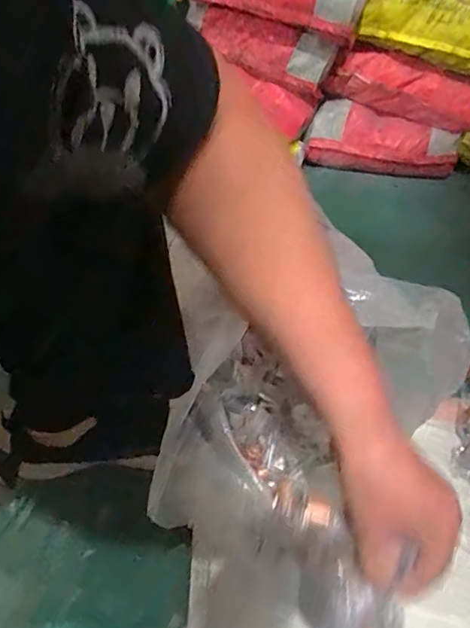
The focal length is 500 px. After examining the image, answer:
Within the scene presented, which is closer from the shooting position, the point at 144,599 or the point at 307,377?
the point at 307,377

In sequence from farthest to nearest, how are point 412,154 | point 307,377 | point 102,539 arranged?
point 412,154 → point 102,539 → point 307,377

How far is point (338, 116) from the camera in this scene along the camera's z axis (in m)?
1.112

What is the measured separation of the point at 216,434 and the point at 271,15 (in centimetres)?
75.9

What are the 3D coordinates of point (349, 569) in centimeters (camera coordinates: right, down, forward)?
(8.2, 18.4, 35.0)

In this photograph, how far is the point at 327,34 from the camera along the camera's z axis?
929mm

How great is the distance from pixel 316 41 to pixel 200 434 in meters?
0.761

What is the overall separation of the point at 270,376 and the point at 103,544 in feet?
0.958

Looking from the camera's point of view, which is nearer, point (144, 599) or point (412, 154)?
point (144, 599)

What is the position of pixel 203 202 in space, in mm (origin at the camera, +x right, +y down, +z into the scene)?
(-20, -70, 323)

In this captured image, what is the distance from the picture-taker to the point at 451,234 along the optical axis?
3.629 ft

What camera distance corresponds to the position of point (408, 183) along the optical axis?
1.153 m

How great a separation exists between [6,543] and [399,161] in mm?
1050

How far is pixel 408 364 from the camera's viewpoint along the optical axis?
533mm

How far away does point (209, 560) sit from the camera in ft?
1.818

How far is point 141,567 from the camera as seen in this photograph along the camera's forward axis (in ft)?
1.854

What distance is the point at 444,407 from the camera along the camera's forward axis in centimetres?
71.9

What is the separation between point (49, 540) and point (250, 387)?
30.0cm

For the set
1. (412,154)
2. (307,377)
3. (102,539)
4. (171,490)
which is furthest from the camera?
(412,154)

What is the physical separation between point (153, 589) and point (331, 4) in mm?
934

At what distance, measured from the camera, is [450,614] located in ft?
1.711

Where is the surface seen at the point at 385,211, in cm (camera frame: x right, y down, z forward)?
(35.7, -23.9, 118.0)
